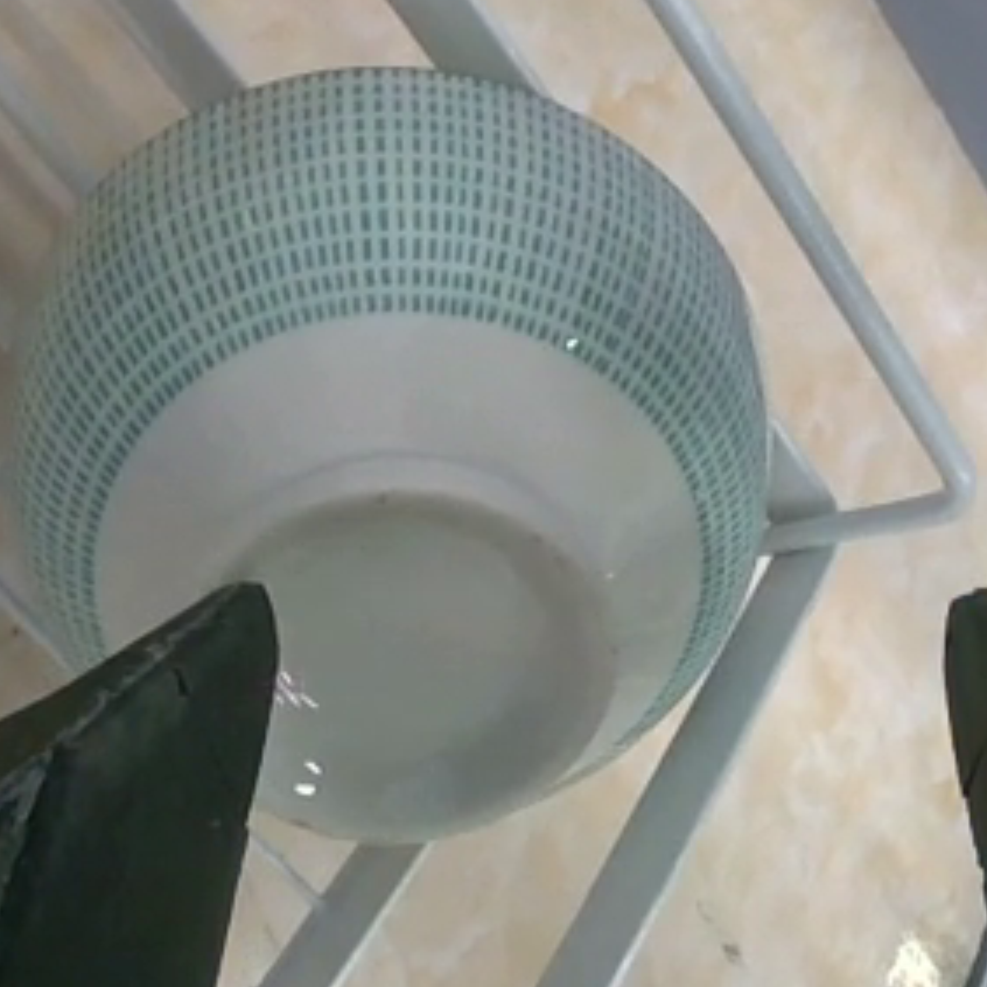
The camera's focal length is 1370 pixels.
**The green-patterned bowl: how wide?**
About 9.5 cm

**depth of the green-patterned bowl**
About 15.1 cm

